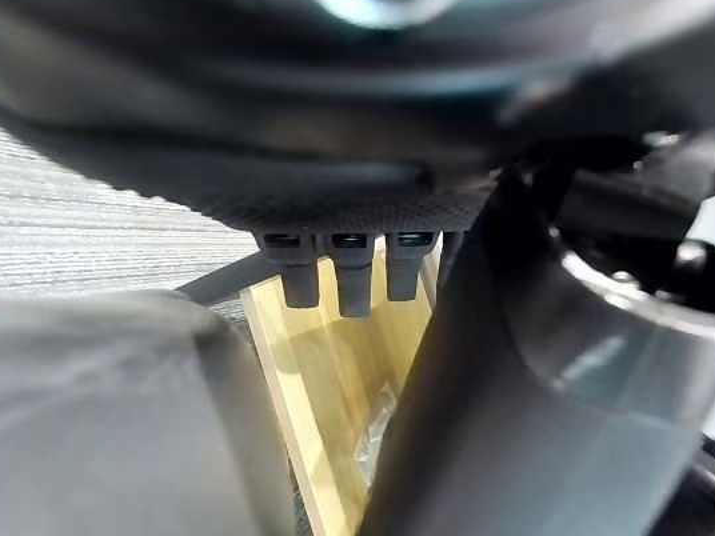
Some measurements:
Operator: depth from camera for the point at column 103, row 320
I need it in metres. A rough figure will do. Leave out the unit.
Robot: 0.11
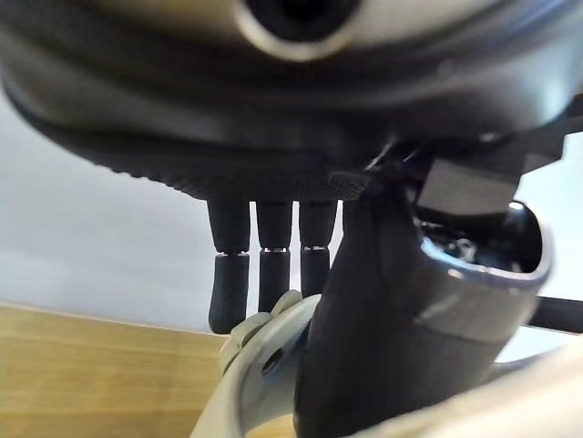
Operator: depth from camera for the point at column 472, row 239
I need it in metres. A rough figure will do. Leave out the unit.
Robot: 0.06
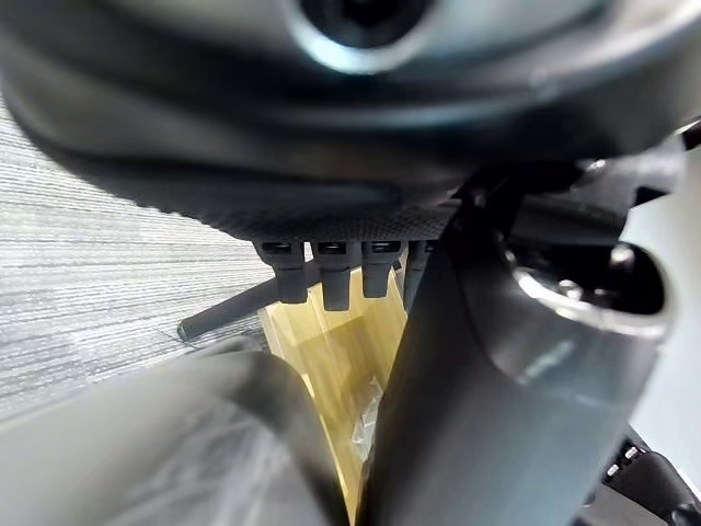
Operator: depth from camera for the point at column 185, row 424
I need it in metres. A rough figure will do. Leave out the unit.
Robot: 0.07
